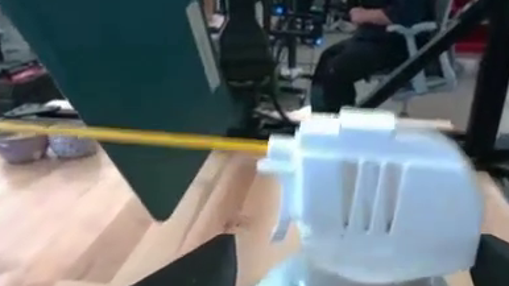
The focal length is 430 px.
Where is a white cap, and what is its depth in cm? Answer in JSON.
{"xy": [381, 200], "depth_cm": 9.9}
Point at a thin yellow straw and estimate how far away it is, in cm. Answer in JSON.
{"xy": [106, 135], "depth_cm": 21.7}
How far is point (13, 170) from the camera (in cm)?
56.1
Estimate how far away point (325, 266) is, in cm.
10.3
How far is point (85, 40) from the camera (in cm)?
19.3
